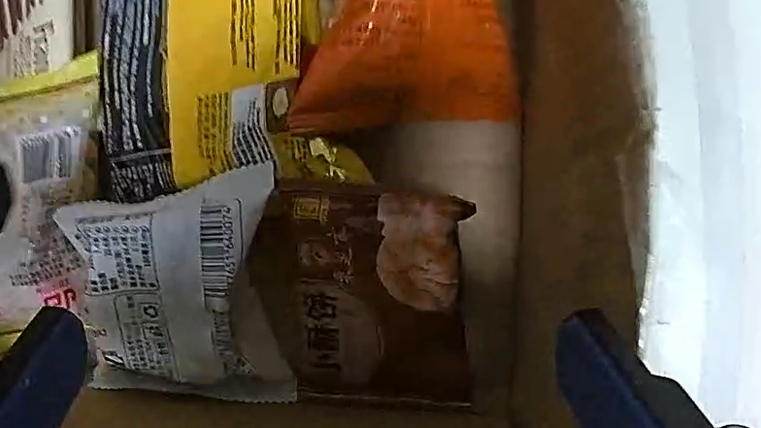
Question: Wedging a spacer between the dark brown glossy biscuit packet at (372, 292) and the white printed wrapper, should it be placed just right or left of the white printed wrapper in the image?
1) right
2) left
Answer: 1

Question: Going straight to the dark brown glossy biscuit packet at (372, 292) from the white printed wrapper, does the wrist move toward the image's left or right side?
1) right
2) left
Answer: 1

